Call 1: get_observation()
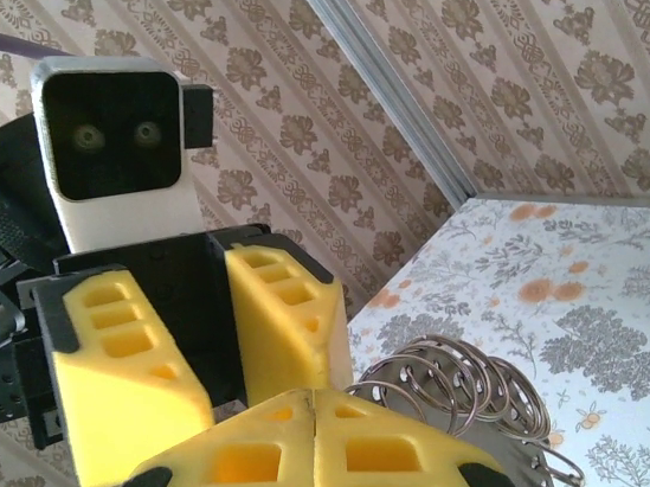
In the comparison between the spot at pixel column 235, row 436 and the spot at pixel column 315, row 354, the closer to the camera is the spot at pixel column 235, row 436.
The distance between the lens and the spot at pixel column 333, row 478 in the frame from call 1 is 6.1 cm.
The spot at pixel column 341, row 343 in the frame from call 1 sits 12.8 cm from the camera.
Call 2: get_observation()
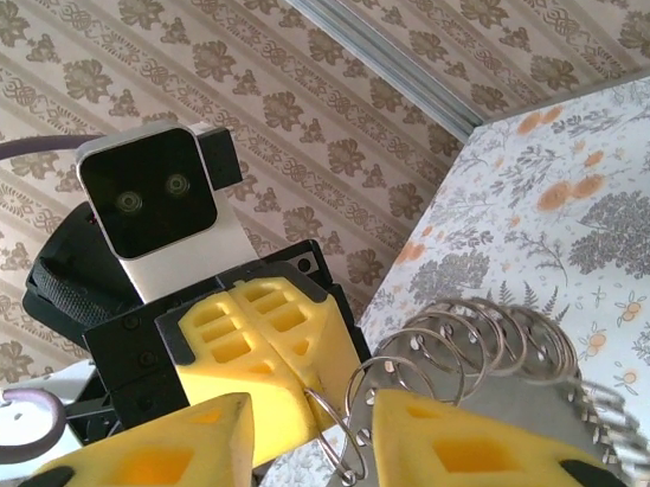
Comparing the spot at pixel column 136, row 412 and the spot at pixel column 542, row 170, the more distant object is the spot at pixel column 542, row 170.
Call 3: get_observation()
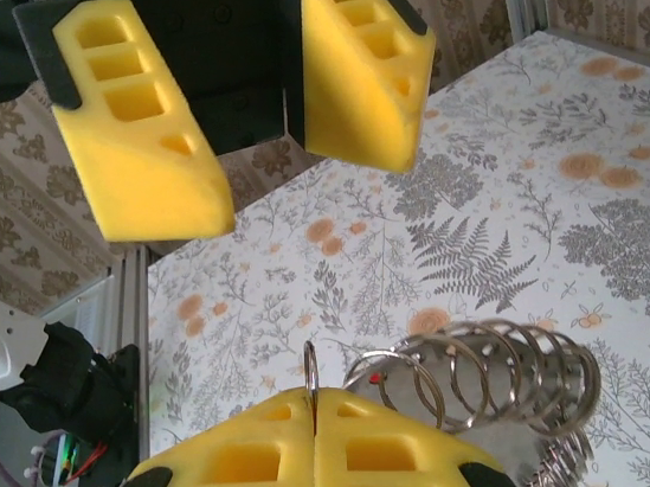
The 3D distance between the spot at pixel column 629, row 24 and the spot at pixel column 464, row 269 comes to 41.1 cm.
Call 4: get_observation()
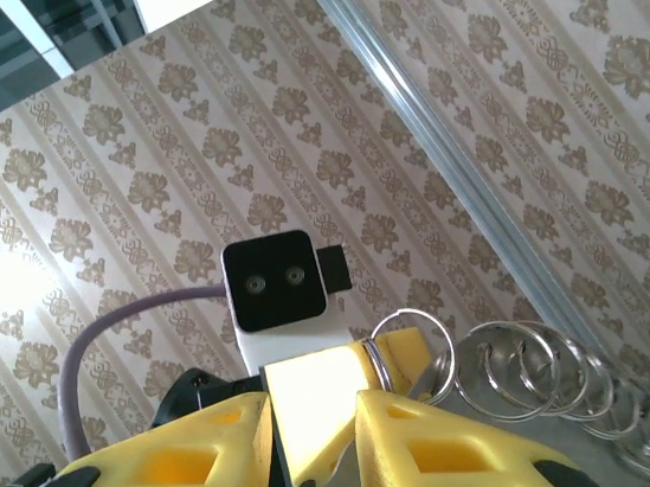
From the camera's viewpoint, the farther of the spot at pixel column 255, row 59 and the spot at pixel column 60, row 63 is the spot at pixel column 60, row 63.
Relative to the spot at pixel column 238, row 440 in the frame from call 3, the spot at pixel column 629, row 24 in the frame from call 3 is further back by 52.2 cm.
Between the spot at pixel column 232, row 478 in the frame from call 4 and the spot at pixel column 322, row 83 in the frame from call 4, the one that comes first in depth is the spot at pixel column 232, row 478 in the frame from call 4.
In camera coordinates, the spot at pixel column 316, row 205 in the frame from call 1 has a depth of 81.8 cm.
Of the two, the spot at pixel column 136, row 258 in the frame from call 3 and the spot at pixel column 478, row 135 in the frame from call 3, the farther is the spot at pixel column 136, row 258 in the frame from call 3.
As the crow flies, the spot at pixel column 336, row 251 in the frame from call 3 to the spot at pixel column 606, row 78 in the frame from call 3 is 38.9 cm.
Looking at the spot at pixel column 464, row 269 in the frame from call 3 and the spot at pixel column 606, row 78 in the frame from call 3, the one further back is the spot at pixel column 606, row 78 in the frame from call 3.
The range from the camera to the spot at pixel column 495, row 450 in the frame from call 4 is 6.7 cm.
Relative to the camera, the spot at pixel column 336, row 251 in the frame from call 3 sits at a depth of 56.7 cm.
